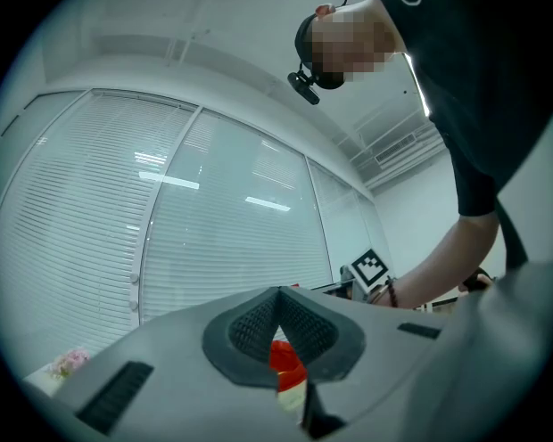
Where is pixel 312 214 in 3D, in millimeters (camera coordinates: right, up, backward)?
(288, 53, -1051)

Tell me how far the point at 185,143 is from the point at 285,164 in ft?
2.469

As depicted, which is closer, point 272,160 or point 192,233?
point 192,233

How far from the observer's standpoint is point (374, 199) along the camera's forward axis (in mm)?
2745

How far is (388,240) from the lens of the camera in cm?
231.8

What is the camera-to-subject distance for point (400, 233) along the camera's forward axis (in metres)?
2.181

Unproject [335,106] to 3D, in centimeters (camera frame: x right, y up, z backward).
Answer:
(107.2, 207.1, -186.7)

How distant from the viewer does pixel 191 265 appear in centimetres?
47.9

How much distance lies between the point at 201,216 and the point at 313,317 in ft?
2.047

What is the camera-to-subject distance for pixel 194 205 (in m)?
0.562

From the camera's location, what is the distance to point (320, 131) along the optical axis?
7.308ft

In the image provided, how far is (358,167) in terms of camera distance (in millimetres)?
2990

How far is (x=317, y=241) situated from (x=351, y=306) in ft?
3.124

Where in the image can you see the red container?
(286,365)

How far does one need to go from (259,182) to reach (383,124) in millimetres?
3276

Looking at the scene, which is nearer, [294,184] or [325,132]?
[294,184]

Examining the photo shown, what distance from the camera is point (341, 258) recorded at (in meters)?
1.084
